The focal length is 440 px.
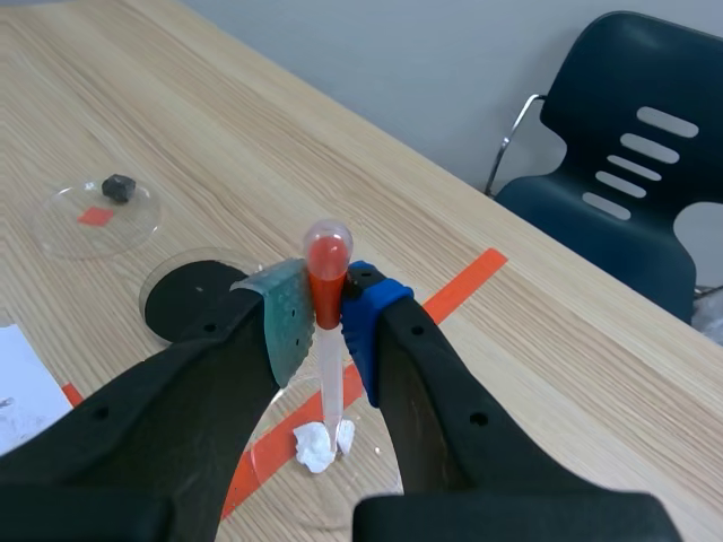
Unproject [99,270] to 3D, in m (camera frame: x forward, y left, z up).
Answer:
(0.316, 0.194, -0.001)

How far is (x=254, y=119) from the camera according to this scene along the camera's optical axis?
1.569 feet

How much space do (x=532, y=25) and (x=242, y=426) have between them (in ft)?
3.263

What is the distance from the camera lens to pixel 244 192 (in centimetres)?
39.7

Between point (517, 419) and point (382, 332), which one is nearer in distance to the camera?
point (382, 332)

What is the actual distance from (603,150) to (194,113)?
793mm

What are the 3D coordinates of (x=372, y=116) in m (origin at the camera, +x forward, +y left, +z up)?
(1.089, -0.009, 0.375)

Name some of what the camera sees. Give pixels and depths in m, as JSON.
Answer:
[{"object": "dropper", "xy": [332, 383], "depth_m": 0.144}, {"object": "white mineral", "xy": [319, 444], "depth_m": 0.246}]

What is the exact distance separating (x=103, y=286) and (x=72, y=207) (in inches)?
3.61

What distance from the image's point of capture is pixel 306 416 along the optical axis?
0.270 metres

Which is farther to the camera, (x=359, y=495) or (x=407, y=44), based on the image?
(x=407, y=44)

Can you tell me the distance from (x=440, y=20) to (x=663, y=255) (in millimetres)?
666

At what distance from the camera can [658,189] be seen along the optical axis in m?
0.888

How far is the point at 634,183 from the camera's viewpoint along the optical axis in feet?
2.983

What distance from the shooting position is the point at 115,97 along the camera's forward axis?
46.4 centimetres

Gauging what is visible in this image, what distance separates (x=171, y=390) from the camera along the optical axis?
0.068 m

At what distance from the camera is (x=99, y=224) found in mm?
344

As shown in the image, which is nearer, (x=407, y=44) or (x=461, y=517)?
(x=461, y=517)
